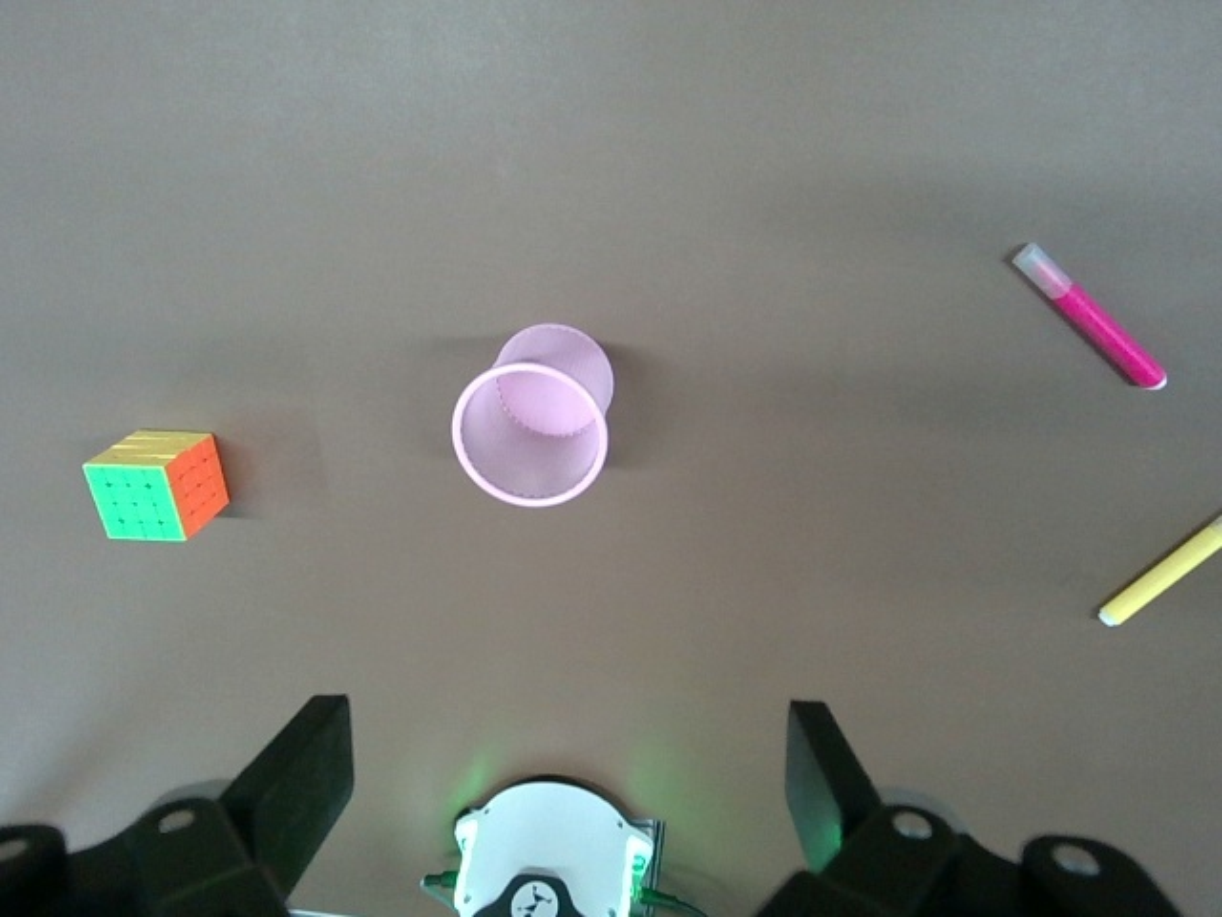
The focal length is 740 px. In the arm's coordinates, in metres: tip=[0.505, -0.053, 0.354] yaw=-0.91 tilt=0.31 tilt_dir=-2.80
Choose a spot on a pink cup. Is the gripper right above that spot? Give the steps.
Pink cup: at (533, 417)
Spot straight below the gripper: (653, 359)
Gap right in the image ~ -0.083 m
Gap up in the image ~ -0.040 m
Image right, in the arm's axes = (cos(yaw), sin(yaw)) = (cos(-0.91), sin(-0.91)) = (0.614, -0.790)
Image up, in the arm's axes = (-sin(yaw), cos(yaw)) = (0.790, 0.614)
Move = gap right * image right + gap up * image up = -0.083 * (0.614, -0.790) + (-0.040) * (0.790, 0.614) = (-0.083, 0.041) m
Target = tip + move = (0.505, -0.053) + (-0.083, 0.041) = (0.422, -0.012) m
Distance to move = sqrt((-0.083)**2 + 0.041**2) = 0.093 m
Lined up (within 0.02 m)? 0.093 >= 0.02, so no
